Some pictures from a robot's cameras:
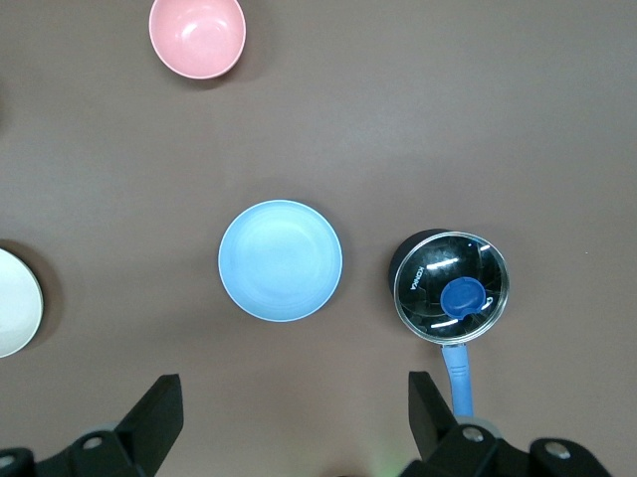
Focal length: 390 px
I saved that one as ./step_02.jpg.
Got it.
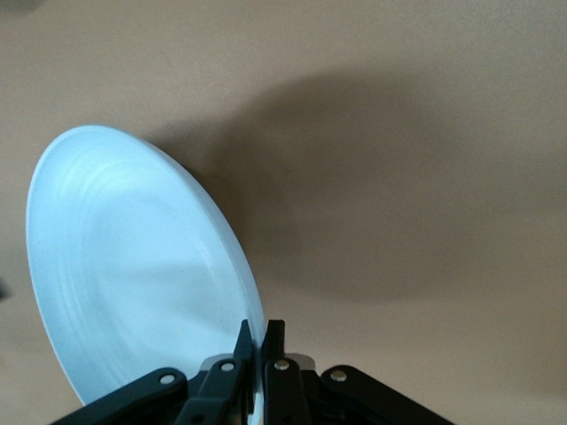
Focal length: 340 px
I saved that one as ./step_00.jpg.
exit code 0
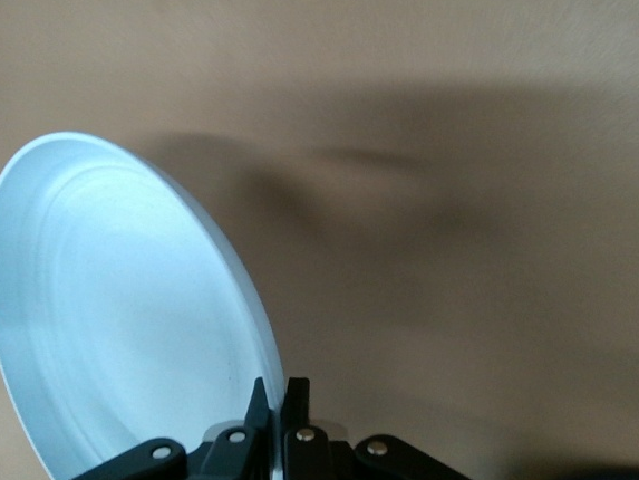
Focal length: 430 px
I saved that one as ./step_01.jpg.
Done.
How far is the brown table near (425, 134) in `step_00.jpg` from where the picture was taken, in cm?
24.7
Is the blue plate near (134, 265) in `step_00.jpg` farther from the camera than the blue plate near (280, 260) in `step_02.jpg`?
No
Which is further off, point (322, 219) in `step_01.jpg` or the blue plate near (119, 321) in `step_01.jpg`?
point (322, 219) in `step_01.jpg`
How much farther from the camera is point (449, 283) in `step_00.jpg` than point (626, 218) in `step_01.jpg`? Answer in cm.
10.5
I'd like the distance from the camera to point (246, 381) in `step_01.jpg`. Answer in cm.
18.1
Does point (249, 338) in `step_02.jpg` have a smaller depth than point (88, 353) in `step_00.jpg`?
No
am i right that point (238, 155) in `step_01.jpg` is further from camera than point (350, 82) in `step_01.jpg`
Yes
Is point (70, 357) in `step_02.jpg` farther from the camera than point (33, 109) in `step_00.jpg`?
Yes
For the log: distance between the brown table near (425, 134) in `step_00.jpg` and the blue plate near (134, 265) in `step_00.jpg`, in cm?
21.8
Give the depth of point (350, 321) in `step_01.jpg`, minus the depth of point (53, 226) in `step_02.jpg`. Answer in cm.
-38.9
